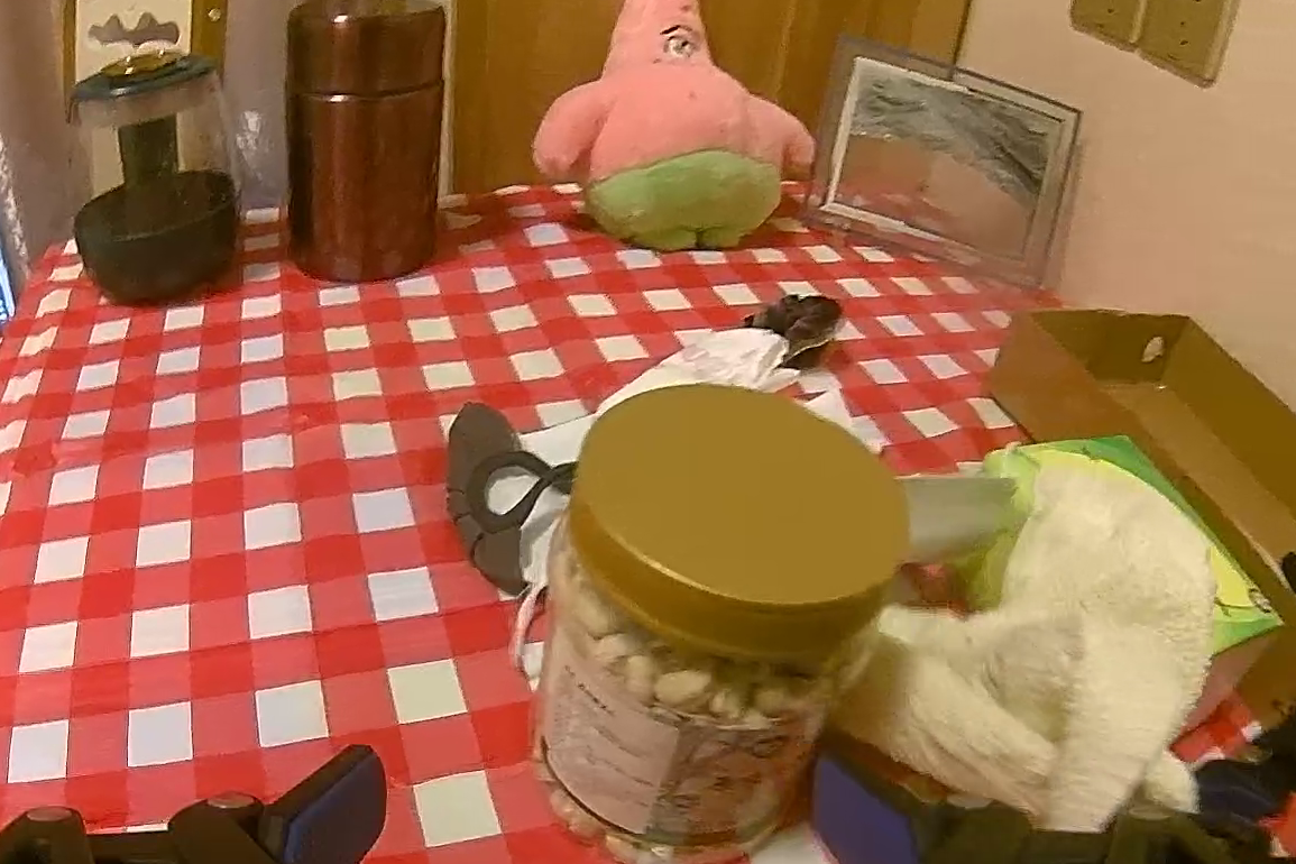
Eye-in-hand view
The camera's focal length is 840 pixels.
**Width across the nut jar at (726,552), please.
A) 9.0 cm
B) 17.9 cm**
A) 9.0 cm

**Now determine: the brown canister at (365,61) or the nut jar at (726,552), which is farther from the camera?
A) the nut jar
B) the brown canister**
B) the brown canister

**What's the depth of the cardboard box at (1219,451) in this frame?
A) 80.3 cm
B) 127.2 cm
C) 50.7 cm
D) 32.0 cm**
C) 50.7 cm

